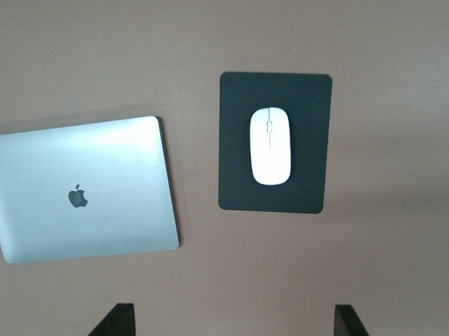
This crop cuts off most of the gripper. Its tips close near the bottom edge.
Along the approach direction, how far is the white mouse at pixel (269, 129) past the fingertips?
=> That'd be 334 millimeters.
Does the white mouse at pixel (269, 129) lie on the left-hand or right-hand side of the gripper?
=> The answer is right.
